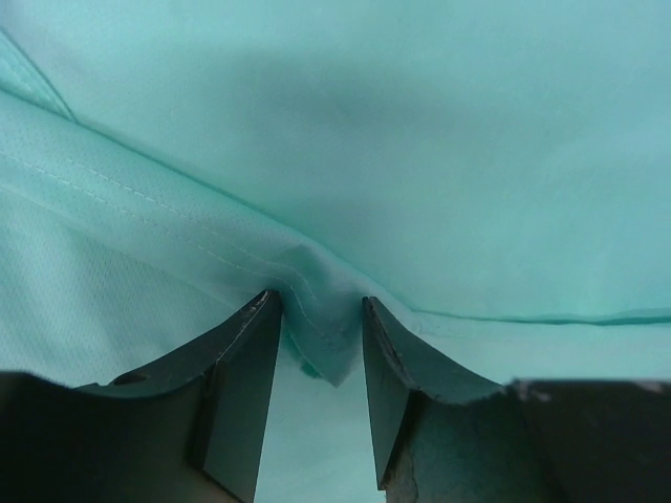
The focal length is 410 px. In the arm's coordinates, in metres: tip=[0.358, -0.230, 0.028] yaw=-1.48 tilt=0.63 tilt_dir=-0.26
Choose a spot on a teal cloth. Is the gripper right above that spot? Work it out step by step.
Teal cloth: pixel (455, 161)
Going straight down, the gripper lands at: (316, 298)
Error right in the image ≈ 0.054 m
Error up in the image ≈ 0.049 m
Image right, in the arm's axes = (cos(yaw), sin(yaw)) = (cos(-1.48), sin(-1.48)) = (0.091, -0.996)
Image up, in the arm's axes = (-sin(yaw), cos(yaw)) = (0.996, 0.091)
Move = error right * image right + error up * image up = 0.054 * (0.091, -0.996) + 0.049 * (0.996, 0.091) = (0.054, -0.049) m
New position = tip + move = (0.358, -0.230) + (0.054, -0.049) = (0.412, -0.279) m
Length of the move = sqrt(0.054^2 + (-0.049)^2) = 0.073 m
Lined up (within 0.02 m)? 0.073 >= 0.02, so no
